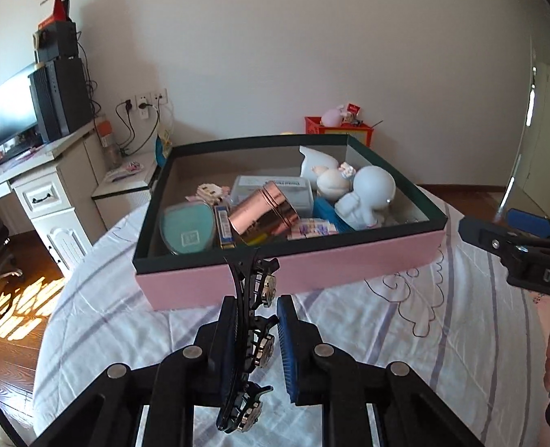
**which one closer to camera, pixel (x=377, y=177) or pixel (x=153, y=273)?**
Pixel (x=153, y=273) sits closer.

**Given 0.11 m, is pixel (x=219, y=194) nearer the camera than that? Return a boolean.**
False

**Which is nearer to us in this shot, pixel (x=433, y=129) or pixel (x=383, y=259)?**
Should be pixel (x=383, y=259).

**What's the as-the-crow-flies distance from pixel (x=396, y=100) to pixel (x=377, y=177) in m?**
Straight line: 1.536 m.

**How far is pixel (x=396, y=100) from me, looking through this camera in m?**
Approximately 1.364 m.

**How far away does pixel (x=385, y=88) sit from the point where this was shot in m?**
1.307 m, roughly.

**Checking: how far is pixel (x=433, y=129) from pixel (x=385, y=88) in m?**
~0.566 m

**Based on this photo, what's the distance between pixel (x=219, y=194) and pixel (x=153, y=273) in m?**
Approximately 0.134 m.

